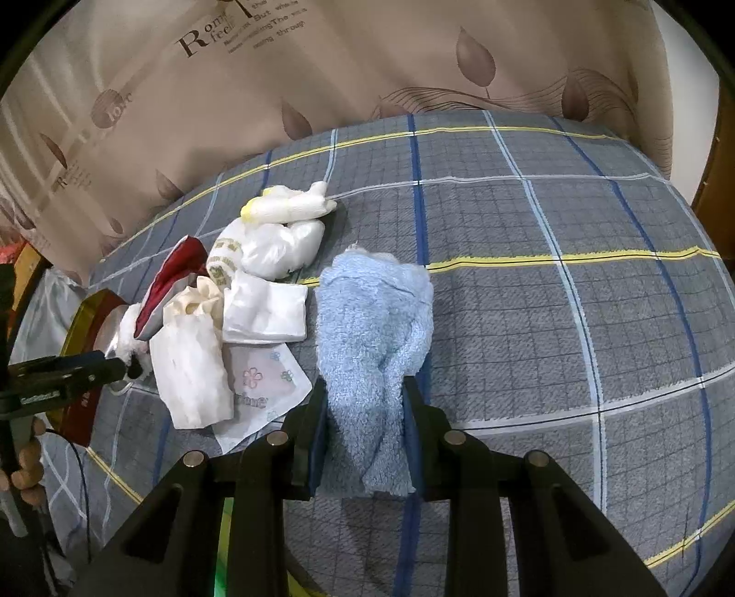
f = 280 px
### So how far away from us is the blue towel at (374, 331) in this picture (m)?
0.115 m

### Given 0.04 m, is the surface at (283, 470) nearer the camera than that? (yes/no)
no

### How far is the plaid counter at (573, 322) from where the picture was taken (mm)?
143 mm

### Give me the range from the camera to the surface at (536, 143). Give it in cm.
24.4 cm

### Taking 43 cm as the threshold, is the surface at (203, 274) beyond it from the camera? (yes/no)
no

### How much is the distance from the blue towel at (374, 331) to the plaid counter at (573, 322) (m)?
0.130 m

